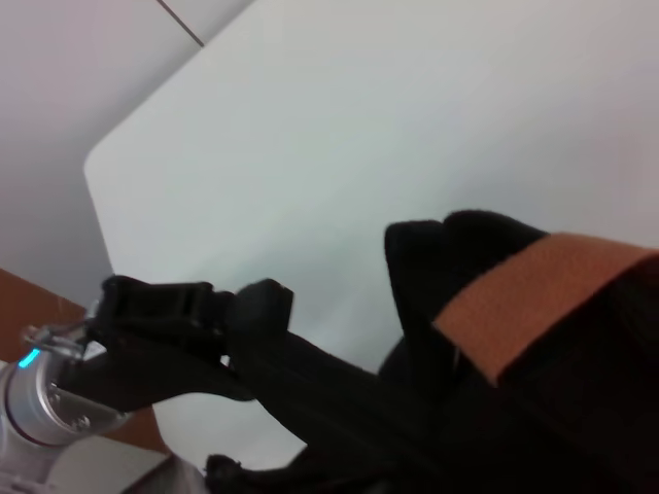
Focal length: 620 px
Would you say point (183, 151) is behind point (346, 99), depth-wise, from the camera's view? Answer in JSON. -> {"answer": true}
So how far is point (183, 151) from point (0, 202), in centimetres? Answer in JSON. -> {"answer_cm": 28.8}
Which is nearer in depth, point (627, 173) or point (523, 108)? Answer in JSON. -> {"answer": "point (627, 173)"}
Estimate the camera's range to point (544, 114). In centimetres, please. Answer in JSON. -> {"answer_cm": 41.1}
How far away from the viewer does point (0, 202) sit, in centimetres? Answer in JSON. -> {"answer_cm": 74.0}
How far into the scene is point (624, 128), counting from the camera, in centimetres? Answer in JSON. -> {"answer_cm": 37.7}
